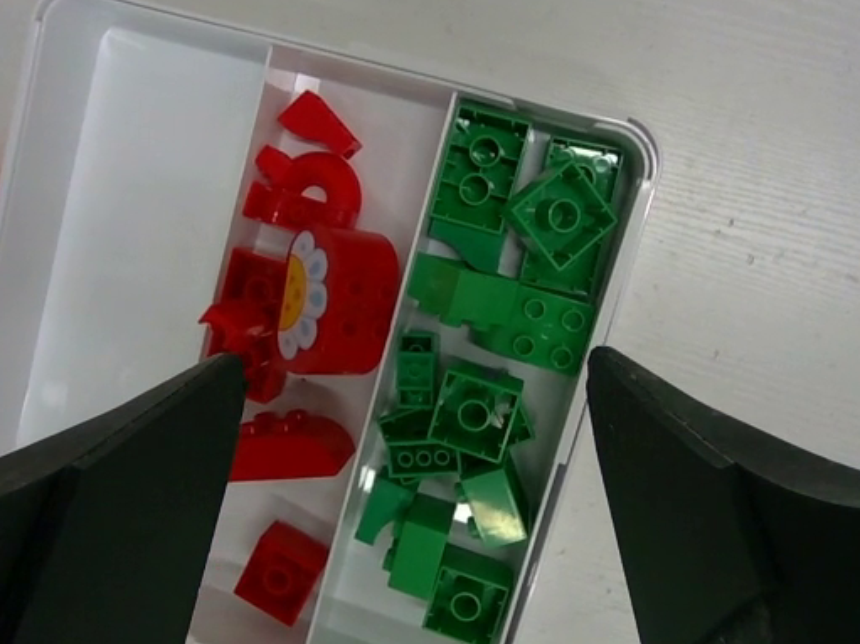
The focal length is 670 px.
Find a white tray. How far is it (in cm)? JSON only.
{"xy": [148, 110], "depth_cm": 31.8}
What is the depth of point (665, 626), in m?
0.10
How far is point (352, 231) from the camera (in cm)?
28.2
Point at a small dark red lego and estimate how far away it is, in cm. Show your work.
Location: (286, 564)
Opposite edges: (261, 609), (304, 533)
Apparent size = √((304 − 261)² + (609 − 533)²) = 87 px
Physical size ≈ 3.8 cm
Depth = focal length × physical size ÷ apparent size = 670 × 3.8 ÷ 87 = 29.3 cm
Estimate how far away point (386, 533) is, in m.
0.31
